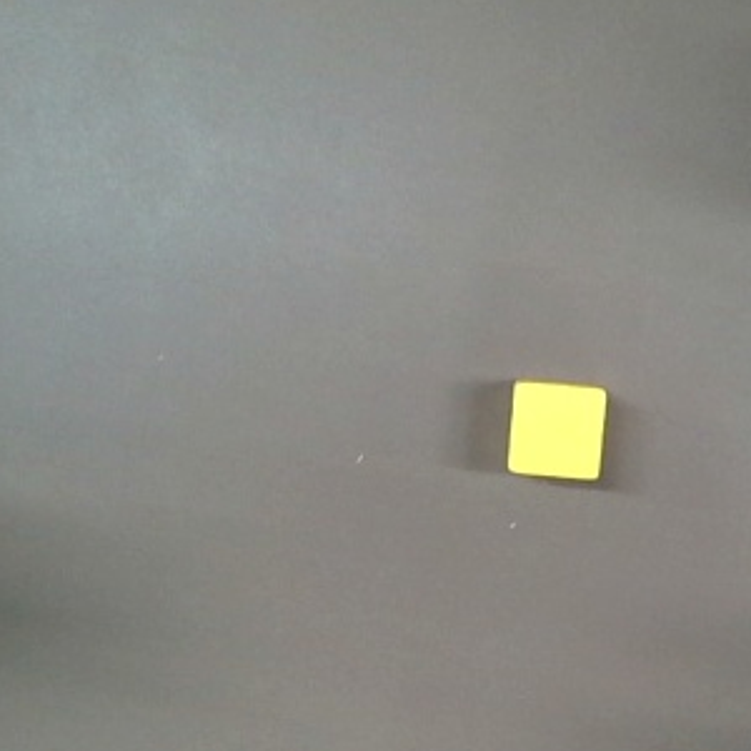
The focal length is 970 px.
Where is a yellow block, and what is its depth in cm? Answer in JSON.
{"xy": [559, 429], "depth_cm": 53.4}
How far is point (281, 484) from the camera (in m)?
0.583
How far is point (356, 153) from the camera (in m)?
0.550
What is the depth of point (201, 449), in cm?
58.1
